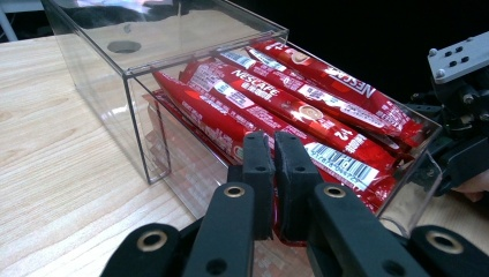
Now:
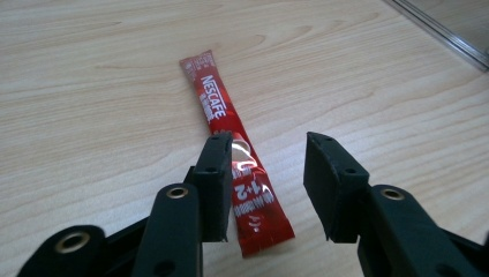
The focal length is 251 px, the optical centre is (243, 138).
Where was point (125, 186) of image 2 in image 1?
out of view
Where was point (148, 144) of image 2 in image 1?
out of view
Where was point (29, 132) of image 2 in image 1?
out of view
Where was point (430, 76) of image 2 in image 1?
[91, 203]
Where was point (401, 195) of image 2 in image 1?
on the gripper
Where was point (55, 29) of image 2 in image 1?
out of view
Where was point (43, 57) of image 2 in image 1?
out of view
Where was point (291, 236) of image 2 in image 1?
out of view
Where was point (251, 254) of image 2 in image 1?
out of view
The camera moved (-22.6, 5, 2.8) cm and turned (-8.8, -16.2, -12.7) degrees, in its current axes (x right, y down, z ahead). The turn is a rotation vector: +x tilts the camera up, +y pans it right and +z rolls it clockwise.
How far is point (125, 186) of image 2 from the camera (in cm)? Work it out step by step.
Match in image 1: out of view, so can't triangulate
Depth by eye ≈ 13.7 cm
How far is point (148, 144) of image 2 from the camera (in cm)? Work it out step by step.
Match in image 1: out of view, so can't triangulate
Depth by eye ≈ 15.4 cm
